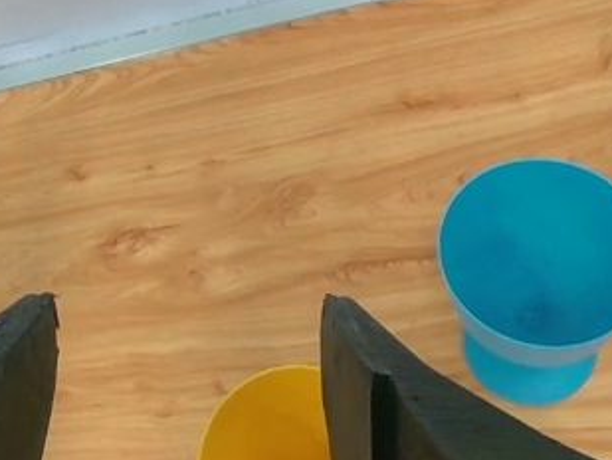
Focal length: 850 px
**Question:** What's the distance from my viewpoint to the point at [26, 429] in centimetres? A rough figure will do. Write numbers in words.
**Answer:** Twelve centimetres

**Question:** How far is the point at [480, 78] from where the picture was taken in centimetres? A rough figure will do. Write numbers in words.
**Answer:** Fifty-eight centimetres

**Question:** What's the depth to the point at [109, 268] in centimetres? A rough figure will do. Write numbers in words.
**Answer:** Fifty-eight centimetres

